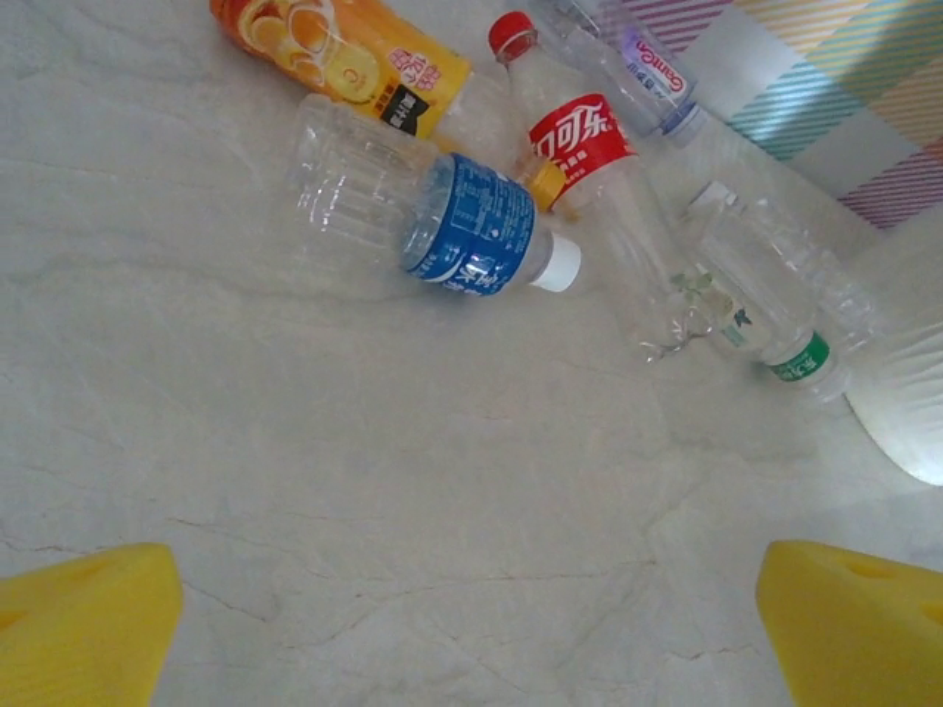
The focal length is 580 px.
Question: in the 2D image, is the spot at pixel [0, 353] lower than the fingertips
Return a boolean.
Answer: False

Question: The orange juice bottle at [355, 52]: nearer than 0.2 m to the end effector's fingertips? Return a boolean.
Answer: False

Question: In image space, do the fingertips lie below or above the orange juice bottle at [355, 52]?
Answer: Below

